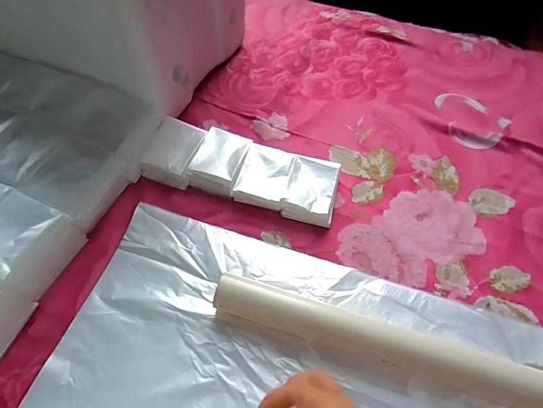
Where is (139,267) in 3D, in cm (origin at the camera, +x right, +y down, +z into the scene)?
(-15.2, 7.3, 41.2)

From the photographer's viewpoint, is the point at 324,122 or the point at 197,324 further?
the point at 324,122

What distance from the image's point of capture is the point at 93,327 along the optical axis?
14.76 inches

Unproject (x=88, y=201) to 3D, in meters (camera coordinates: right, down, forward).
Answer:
(-0.210, -0.003, 0.409)

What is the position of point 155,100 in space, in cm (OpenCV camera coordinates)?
(-15.3, -13.7, 47.3)

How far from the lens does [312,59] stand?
2.107 feet

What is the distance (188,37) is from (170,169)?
0.19m

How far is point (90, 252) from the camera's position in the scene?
421 mm

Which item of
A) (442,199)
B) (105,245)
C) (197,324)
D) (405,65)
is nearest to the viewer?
(197,324)

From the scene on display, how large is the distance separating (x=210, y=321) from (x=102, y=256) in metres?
0.15

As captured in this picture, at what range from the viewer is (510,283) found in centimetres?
42.7

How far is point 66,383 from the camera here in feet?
1.13

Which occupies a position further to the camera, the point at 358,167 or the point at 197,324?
the point at 358,167

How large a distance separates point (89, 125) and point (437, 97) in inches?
21.13

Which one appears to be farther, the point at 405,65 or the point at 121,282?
the point at 405,65

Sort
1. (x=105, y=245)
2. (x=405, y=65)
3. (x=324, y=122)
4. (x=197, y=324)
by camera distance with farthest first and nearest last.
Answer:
1. (x=405, y=65)
2. (x=324, y=122)
3. (x=105, y=245)
4. (x=197, y=324)

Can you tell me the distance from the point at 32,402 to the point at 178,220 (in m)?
0.23

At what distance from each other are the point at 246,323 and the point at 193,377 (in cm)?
7.3

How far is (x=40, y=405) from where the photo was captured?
1.094 feet

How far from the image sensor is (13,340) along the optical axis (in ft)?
1.20

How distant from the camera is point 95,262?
0.41 meters

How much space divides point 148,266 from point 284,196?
182 mm

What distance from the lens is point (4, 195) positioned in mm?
383
